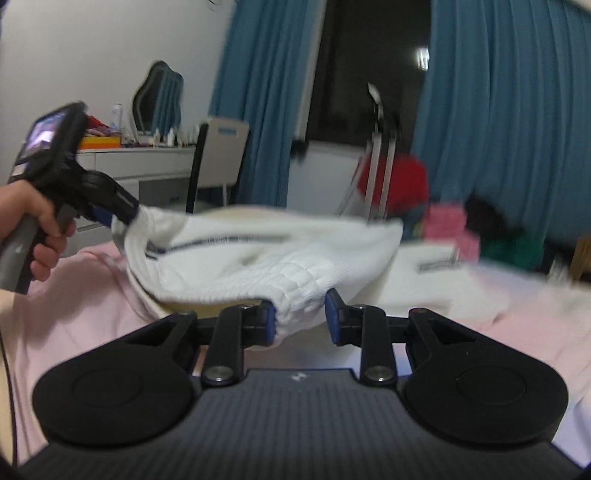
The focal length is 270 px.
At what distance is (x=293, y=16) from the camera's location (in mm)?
1612

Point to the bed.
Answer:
[74,295]

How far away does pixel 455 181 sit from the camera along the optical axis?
1.395 metres

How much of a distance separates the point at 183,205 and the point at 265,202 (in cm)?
60.7

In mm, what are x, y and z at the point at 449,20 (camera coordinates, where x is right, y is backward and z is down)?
(961, -1158, -1366)

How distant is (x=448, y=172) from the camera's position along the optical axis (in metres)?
1.410

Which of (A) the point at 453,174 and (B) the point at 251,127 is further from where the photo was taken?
(B) the point at 251,127

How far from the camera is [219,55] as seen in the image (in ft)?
6.336

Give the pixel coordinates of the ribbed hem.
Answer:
(295, 291)

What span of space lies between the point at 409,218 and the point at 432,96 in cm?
75.1

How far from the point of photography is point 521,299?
383mm

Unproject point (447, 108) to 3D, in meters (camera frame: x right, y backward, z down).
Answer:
(0.877, -1.338, -0.741)

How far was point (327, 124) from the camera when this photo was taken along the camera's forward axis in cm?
190.2

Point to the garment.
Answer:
[258, 251]

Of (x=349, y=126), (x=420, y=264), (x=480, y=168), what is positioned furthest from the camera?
(x=349, y=126)

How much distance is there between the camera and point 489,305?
0.362m

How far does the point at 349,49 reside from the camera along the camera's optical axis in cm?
168.4

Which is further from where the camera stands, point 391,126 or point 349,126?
point 349,126

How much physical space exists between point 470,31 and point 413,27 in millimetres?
431

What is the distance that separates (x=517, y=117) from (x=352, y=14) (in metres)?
1.389
